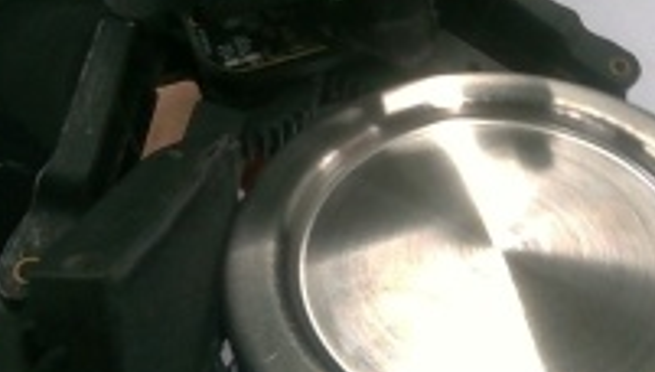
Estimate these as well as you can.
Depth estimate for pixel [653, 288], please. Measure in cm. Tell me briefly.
In this image, the depth of pixel [653, 288] is roughly 8 cm.
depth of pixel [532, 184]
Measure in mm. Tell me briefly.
Relative to the camera, pixel [532, 184] sits at a depth of 89 mm.
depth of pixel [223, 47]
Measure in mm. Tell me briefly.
The distance between the lens and pixel [223, 47] is 139 mm.
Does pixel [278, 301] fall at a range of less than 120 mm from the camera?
yes
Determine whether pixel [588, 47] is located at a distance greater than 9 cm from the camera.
yes
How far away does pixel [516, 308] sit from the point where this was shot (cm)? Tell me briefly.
Pixel [516, 308] has a depth from the camera of 8 cm.
